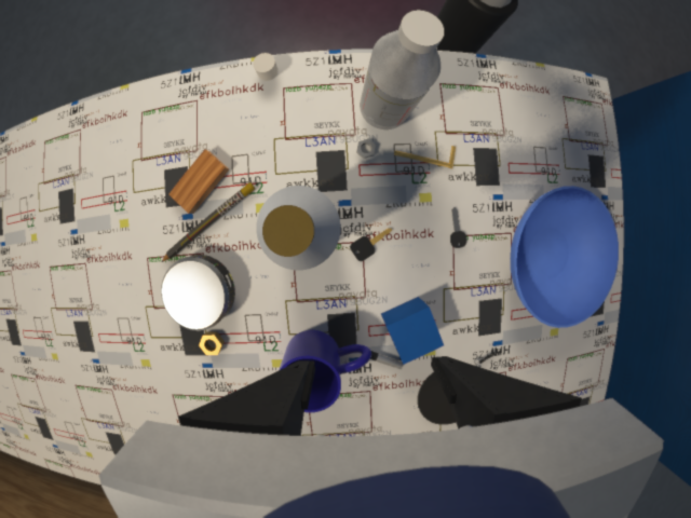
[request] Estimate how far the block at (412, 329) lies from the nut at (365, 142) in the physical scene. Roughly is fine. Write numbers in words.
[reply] twenty-one centimetres
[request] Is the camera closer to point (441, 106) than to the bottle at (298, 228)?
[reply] no
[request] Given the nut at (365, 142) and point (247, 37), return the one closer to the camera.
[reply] the nut at (365, 142)
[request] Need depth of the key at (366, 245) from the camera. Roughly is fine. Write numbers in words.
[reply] thirty-nine centimetres
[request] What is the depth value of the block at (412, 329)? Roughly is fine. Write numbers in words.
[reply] thirty-six centimetres
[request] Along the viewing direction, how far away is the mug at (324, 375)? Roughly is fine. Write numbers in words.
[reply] forty-one centimetres
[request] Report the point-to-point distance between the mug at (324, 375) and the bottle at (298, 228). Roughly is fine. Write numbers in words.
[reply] twenty-six centimetres
